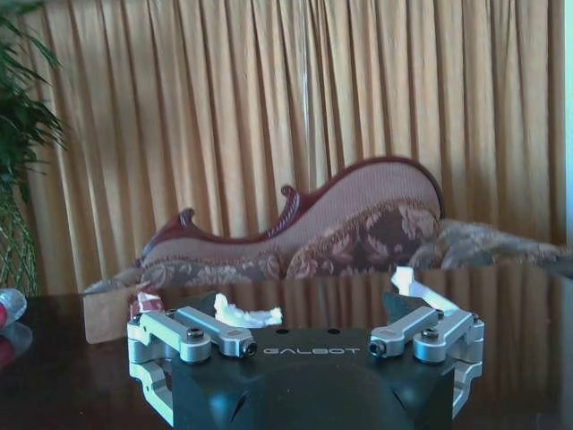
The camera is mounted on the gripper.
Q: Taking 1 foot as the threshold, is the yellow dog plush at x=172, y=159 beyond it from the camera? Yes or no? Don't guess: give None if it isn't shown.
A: None
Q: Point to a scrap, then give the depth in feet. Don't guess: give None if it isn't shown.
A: x=245, y=314, 1.6 feet
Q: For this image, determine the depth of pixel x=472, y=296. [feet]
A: about 1.8 feet
